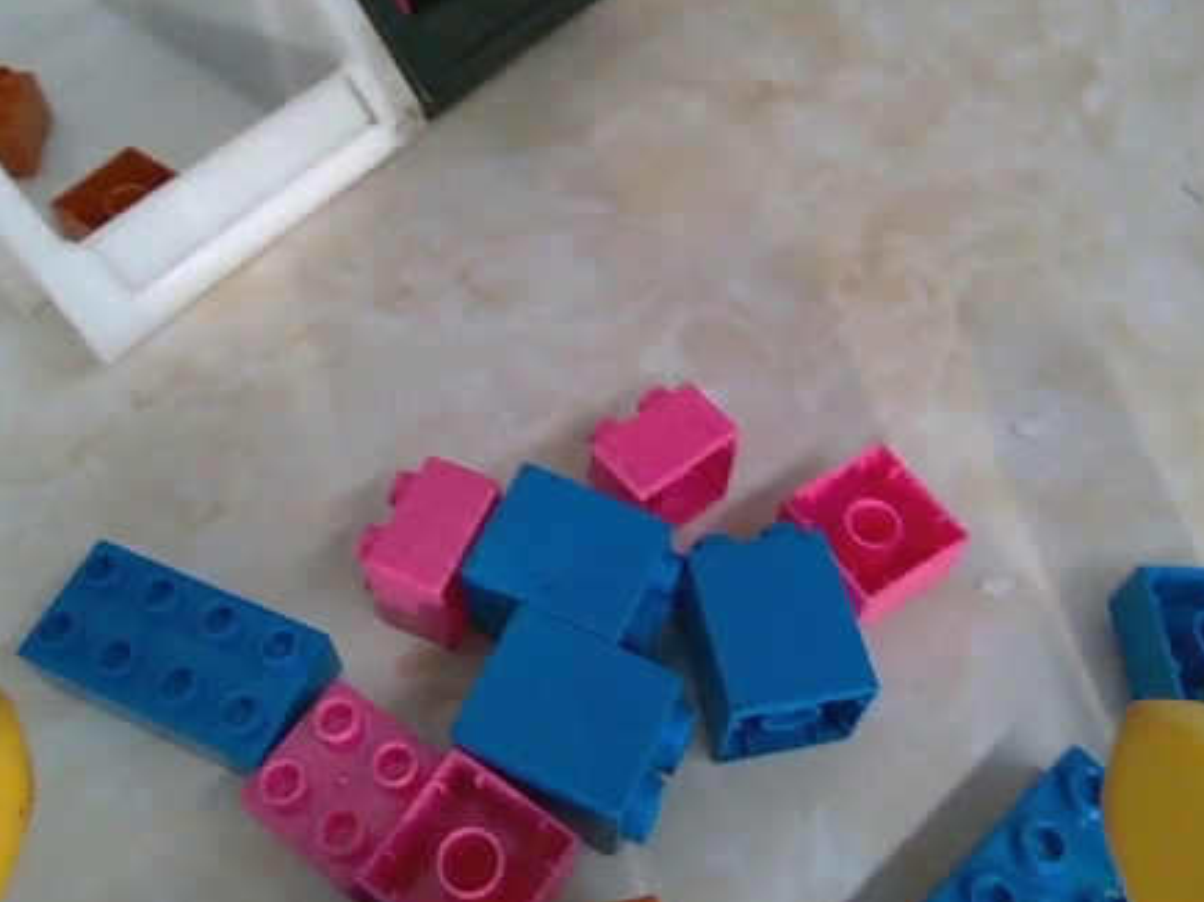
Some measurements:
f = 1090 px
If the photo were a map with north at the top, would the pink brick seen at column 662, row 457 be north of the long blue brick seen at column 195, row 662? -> yes
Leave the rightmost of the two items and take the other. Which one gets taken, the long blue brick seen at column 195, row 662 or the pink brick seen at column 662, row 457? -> the long blue brick
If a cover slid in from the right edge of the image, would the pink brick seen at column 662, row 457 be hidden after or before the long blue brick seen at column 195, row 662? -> before
